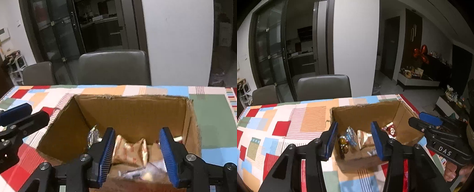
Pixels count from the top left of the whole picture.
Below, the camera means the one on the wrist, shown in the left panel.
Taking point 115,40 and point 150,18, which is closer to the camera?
point 150,18

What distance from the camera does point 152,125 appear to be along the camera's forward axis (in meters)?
0.27

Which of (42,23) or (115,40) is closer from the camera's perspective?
(42,23)

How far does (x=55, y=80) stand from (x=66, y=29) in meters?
0.99

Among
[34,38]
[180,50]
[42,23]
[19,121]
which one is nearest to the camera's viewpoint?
[19,121]

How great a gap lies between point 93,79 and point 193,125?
566 mm

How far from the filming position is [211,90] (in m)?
0.42

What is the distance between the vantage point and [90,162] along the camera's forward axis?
0.08 metres

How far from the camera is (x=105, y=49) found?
3304 mm

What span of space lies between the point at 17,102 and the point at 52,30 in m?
1.21

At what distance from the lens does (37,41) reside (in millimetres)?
1652

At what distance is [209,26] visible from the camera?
874 millimetres

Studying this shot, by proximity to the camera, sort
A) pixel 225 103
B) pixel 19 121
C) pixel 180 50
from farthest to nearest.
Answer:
pixel 180 50
pixel 225 103
pixel 19 121

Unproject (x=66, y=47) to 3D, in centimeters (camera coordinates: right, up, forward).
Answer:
(-66.4, 59.6, 160.7)

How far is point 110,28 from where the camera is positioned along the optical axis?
3.10 meters

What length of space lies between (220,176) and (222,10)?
11.842ft

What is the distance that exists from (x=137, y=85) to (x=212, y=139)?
379mm

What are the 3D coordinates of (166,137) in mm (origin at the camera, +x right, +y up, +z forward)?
(36, -31, 98)

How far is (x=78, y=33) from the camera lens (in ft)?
4.62

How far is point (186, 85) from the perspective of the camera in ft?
4.25

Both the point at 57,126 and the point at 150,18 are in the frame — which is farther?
the point at 150,18

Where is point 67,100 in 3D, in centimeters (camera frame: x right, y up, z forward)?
(-22.0, -1.8, 57.3)

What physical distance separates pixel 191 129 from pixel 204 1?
1.12 meters
